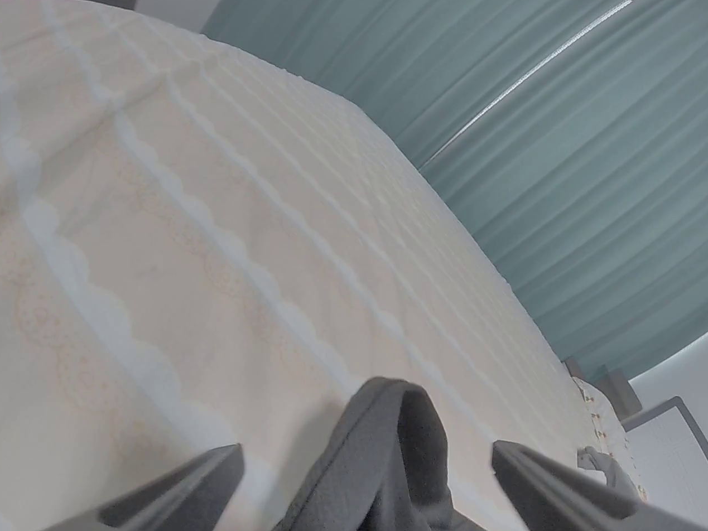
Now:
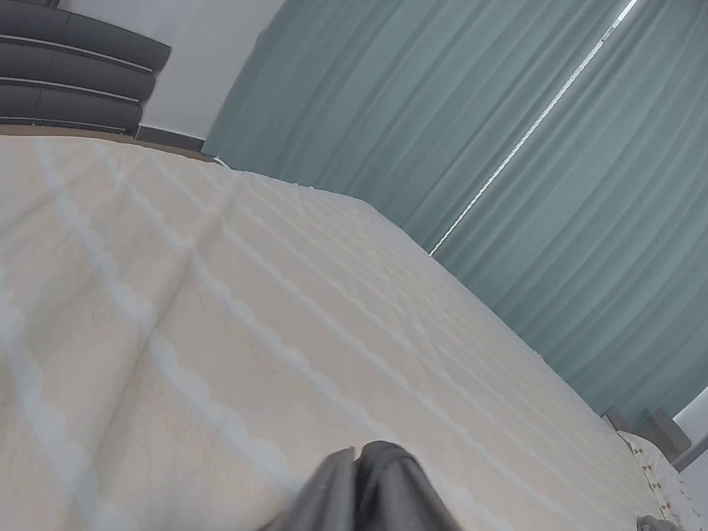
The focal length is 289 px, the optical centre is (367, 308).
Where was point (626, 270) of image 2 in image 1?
[609, 225]
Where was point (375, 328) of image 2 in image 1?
[334, 180]
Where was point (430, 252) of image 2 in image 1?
[418, 170]
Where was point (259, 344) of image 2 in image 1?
[213, 145]
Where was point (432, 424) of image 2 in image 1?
[373, 260]
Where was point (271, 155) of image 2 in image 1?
[266, 54]
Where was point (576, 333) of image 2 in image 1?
[549, 276]
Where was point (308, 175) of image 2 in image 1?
[303, 77]
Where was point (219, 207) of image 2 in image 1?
[200, 60]
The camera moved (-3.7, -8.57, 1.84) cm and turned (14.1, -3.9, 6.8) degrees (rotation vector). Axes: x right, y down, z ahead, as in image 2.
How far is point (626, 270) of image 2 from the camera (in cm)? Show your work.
Match in image 1: (609, 225)
Lens distortion: too large to triangulate
Estimated depth ≈ 107.3 cm
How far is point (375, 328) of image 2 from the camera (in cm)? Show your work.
Match in image 1: (334, 180)
Lens distortion: too large to triangulate
Estimated depth ≈ 32.8 cm
